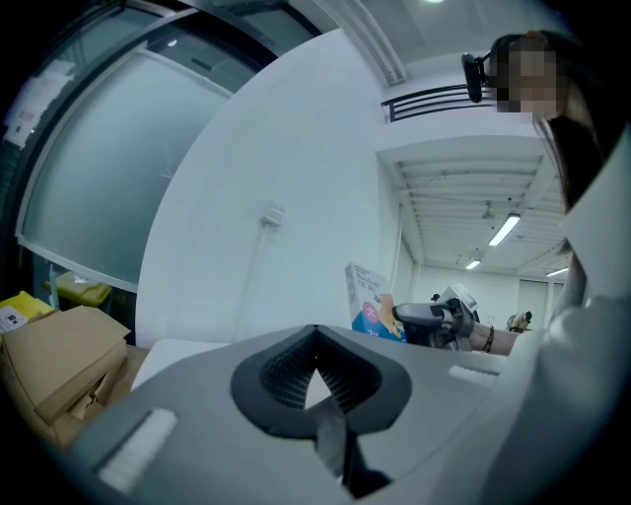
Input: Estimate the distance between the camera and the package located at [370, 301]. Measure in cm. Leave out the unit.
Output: 19.4
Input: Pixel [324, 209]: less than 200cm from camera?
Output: yes
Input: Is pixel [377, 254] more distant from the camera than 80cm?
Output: yes
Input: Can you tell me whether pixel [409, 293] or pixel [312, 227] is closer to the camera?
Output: pixel [312, 227]
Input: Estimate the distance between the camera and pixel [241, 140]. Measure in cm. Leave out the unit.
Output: 43.2
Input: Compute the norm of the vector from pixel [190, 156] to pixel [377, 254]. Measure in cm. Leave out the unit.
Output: 151.3
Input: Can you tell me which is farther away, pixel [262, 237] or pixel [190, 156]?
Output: pixel [262, 237]
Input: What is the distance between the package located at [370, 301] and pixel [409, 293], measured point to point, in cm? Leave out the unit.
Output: 498.2
